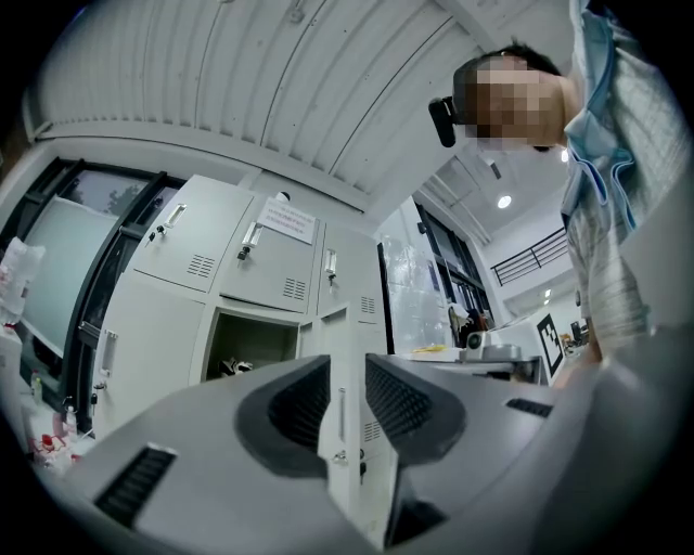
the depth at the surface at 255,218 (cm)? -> 49.9 cm
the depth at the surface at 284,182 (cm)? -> 132.5 cm
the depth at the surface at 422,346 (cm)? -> 72.3 cm
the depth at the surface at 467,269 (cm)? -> 368.6 cm
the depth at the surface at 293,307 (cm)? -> 47.3 cm
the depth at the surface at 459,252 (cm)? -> 391.0 cm
